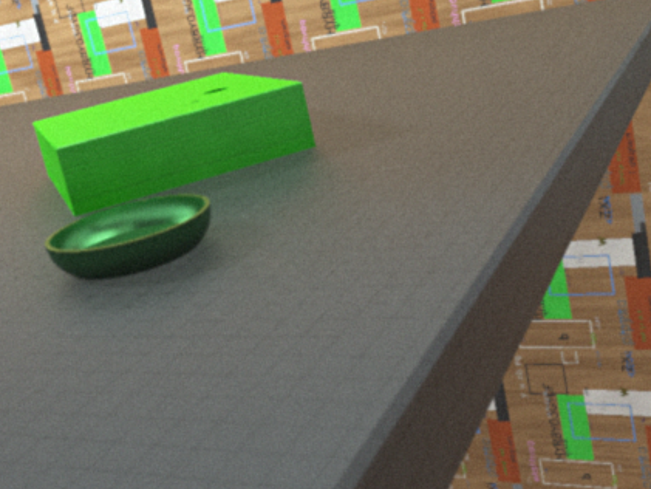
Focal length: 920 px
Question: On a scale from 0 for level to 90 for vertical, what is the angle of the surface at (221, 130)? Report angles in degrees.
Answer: 90 deg

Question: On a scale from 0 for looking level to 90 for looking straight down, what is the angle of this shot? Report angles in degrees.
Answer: 17 deg

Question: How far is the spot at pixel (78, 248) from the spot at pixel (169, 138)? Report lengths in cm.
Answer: 9.3 cm

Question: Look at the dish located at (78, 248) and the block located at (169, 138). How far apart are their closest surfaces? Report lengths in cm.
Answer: 6.2 cm

